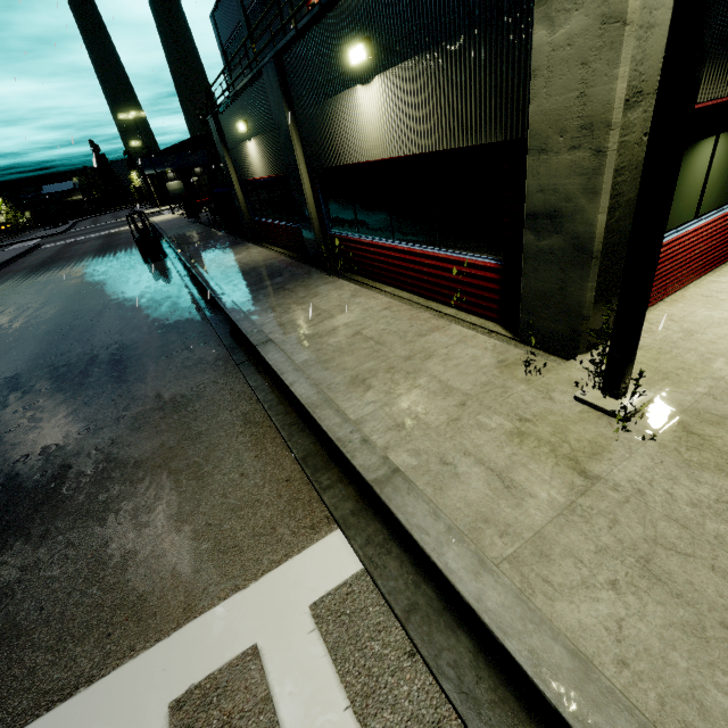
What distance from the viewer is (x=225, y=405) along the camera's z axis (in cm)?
555

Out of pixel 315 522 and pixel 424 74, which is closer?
pixel 315 522

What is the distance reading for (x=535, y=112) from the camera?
394 cm

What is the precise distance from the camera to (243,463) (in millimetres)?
4371

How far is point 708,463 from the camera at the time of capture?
301 cm

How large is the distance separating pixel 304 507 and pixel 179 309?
28.2ft

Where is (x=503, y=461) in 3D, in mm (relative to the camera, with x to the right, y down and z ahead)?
(1299, 906, 3393)

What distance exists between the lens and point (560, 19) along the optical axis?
3420mm

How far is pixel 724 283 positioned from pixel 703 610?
5541mm

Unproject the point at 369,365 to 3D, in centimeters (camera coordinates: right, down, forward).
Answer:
(7, 2, 530)

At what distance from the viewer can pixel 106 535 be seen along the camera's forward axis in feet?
12.5

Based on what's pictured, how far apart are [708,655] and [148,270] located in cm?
1934

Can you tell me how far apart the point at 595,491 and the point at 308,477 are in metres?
2.67

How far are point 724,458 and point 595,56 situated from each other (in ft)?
12.1

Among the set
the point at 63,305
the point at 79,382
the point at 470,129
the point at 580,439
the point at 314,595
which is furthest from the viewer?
the point at 63,305

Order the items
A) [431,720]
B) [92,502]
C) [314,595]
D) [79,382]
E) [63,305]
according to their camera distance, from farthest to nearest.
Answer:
[63,305] → [79,382] → [92,502] → [314,595] → [431,720]

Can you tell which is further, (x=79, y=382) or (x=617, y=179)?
(x=79, y=382)

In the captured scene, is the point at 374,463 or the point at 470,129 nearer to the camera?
the point at 374,463

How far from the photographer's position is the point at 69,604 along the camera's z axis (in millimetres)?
3205

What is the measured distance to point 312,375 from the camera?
5332mm

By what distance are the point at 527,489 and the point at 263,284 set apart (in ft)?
28.5

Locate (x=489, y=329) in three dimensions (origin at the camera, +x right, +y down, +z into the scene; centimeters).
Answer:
(202, -56, 584)

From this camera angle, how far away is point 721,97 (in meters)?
4.45
